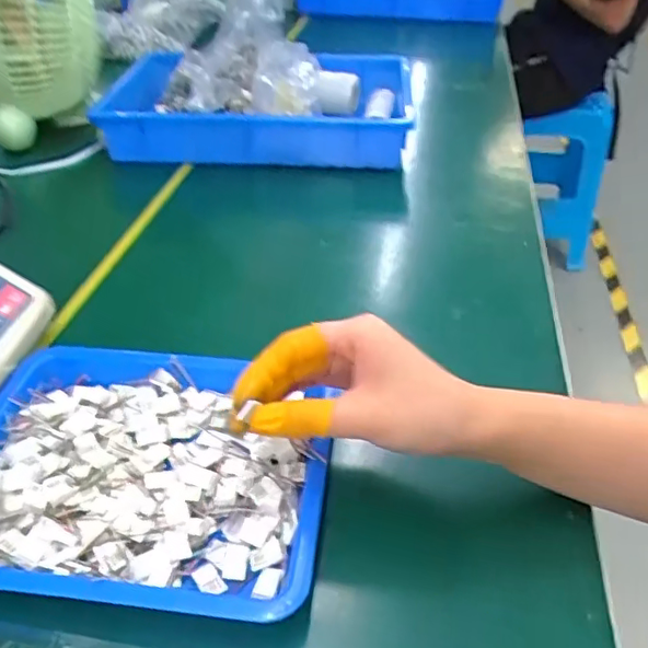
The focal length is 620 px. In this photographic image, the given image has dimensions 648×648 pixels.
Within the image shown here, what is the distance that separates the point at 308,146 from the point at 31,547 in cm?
49.9

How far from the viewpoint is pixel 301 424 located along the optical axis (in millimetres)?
312

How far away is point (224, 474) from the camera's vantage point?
14.35 inches

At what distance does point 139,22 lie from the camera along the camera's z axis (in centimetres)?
100.2

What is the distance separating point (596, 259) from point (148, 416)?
199.3 centimetres

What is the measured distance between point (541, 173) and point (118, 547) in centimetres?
199.4

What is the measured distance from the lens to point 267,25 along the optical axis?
28.02 inches

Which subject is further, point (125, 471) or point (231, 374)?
point (231, 374)

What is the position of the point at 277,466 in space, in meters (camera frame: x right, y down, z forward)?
(-0.028, 0.085, 0.365)

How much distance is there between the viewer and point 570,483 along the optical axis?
1.102 feet

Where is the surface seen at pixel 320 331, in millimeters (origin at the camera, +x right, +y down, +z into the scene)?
(-2, 4, 324)

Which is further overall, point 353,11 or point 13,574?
point 353,11

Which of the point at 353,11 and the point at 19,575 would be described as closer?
the point at 19,575

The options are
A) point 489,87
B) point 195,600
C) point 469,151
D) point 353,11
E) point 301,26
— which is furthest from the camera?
point 301,26

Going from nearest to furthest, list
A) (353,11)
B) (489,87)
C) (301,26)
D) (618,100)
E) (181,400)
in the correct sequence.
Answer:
(181,400) < (489,87) < (353,11) < (301,26) < (618,100)

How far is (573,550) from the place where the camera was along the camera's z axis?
1.109 ft

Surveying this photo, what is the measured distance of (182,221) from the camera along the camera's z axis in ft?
2.417

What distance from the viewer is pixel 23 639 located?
0.299 m

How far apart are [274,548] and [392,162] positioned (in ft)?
1.600

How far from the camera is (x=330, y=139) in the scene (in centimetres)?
66.9

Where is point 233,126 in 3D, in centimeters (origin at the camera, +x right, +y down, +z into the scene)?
(-9.9, -21.6, 67.2)

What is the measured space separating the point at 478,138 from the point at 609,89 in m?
0.833

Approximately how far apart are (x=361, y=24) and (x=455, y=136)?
394 mm
